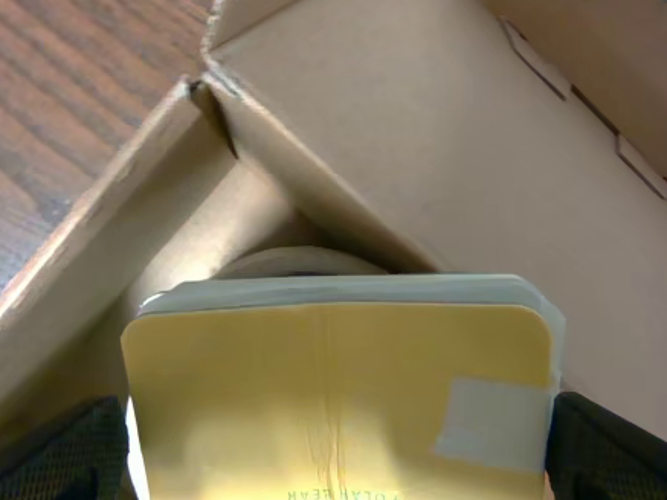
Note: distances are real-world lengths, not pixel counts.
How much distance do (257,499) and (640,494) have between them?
0.06 meters

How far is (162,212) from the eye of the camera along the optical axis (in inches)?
5.50

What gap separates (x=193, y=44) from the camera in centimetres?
18.8

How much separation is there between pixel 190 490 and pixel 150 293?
113mm

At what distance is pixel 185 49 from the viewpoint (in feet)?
0.61

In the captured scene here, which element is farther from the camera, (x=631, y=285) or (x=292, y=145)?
(x=631, y=285)

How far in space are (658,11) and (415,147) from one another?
0.12 metres

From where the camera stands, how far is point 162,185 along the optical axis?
0.375ft

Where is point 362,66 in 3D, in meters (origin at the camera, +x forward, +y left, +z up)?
(0.122, -0.007, 0.045)

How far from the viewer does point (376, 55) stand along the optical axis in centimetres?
12.8

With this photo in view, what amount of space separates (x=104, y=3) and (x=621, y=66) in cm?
19.4

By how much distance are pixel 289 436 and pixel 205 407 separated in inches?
0.62

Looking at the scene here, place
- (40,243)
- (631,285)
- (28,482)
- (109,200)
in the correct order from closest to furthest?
(28,482) → (109,200) → (631,285) → (40,243)

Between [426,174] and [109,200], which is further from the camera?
[426,174]

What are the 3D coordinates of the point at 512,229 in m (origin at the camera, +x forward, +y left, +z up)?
(0.124, -0.045, 0.005)

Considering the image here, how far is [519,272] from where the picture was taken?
0.383 feet

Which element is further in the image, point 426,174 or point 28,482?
point 426,174

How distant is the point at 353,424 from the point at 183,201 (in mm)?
97

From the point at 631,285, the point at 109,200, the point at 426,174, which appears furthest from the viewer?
the point at 631,285

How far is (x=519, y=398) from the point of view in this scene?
0.277 ft

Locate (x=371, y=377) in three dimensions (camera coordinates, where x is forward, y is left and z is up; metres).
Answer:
(0.085, -0.007, -0.022)

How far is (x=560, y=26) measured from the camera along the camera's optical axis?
7.22 inches

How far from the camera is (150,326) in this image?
0.280 feet
